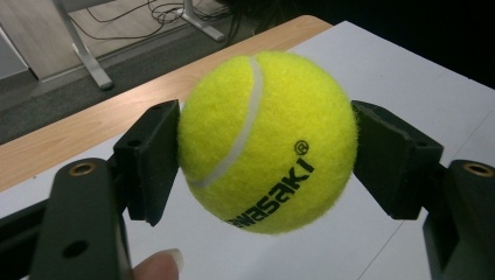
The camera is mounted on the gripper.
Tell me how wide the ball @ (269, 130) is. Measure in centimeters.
6.6 cm
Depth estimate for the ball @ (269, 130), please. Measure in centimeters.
7.9 cm
